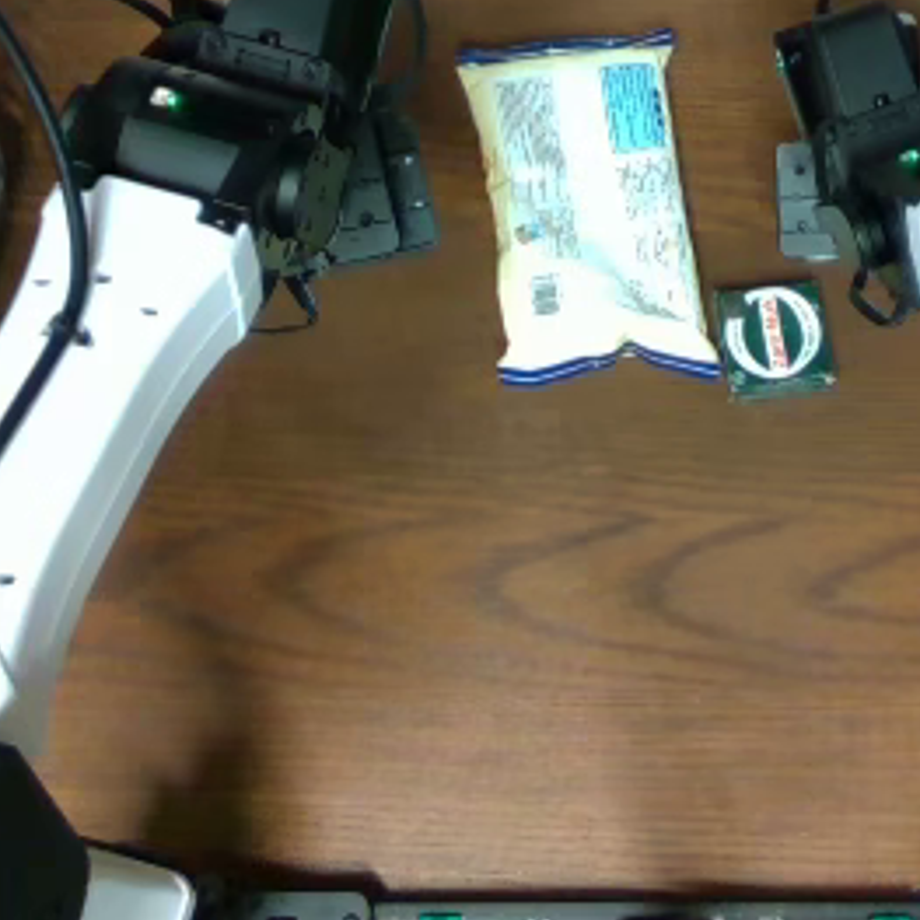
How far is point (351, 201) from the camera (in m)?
0.71
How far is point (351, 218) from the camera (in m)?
0.71
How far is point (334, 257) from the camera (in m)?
0.71
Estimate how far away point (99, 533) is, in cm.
48.0
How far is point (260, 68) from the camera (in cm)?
58.6
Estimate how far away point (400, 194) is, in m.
0.73
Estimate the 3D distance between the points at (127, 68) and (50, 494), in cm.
16.2
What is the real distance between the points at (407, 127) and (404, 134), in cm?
0.4
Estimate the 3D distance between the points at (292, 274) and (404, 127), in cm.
8.9
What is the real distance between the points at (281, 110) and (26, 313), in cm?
10.8
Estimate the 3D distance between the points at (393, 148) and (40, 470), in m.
0.32
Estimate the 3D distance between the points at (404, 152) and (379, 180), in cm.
3.3
